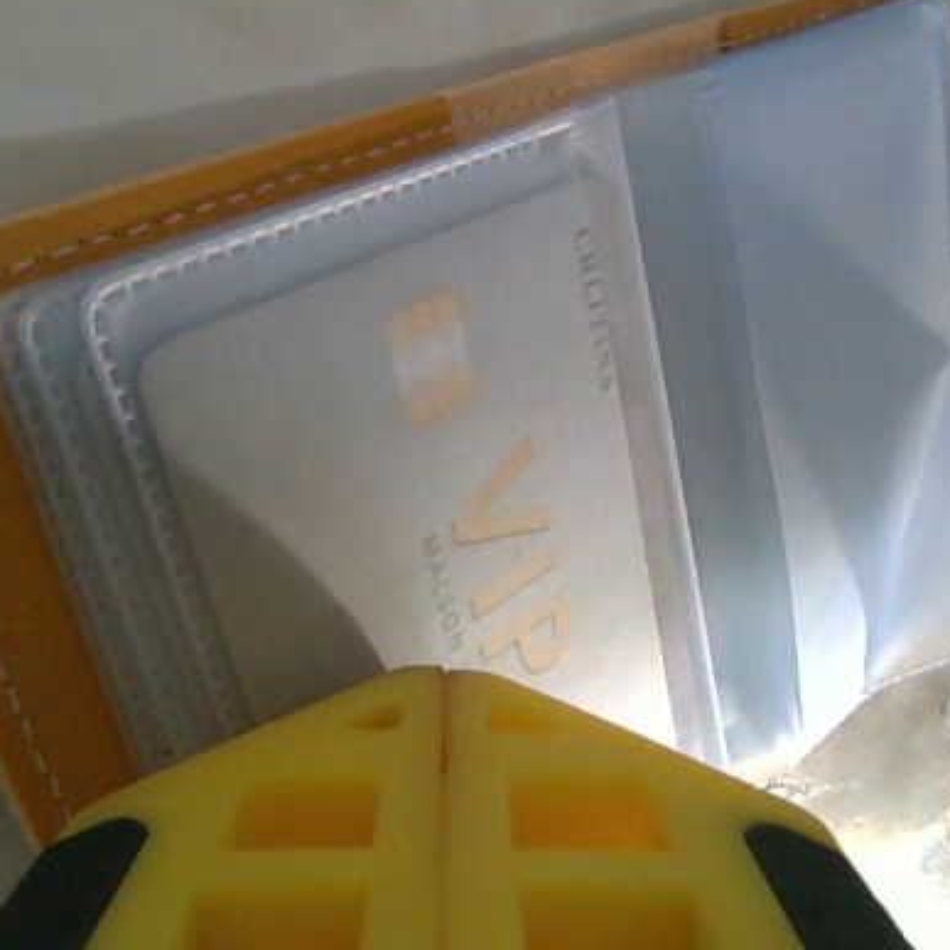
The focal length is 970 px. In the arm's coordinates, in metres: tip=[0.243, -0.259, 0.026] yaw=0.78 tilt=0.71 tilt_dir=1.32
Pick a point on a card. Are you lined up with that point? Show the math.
Card: pixel (379, 460)
Spot straight below the gripper: (374, 677)
Gap right in the image: about -0.007 m
Gap up in the image: about 0.027 m
Image right, in the arm's axes = (cos(yaw), sin(yaw)) = (cos(0.78), sin(0.78)) = (0.711, 0.703)
Image up, in the arm's axes = (-sin(yaw), cos(yaw)) = (-0.703, 0.711)
Move = gap right * image right + gap up * image up = -0.007 * (0.711, 0.703) + 0.027 * (-0.703, 0.711) = (-0.024, 0.014) m
New position = tip + move = (0.243, -0.259) + (-0.024, 0.014) = (0.219, -0.245) m
Distance to move = sqrt((-0.024)^2 + 0.014^2) = 0.028 m
Lined up (within 0.02 m)? 0.028 >= 0.02, so no
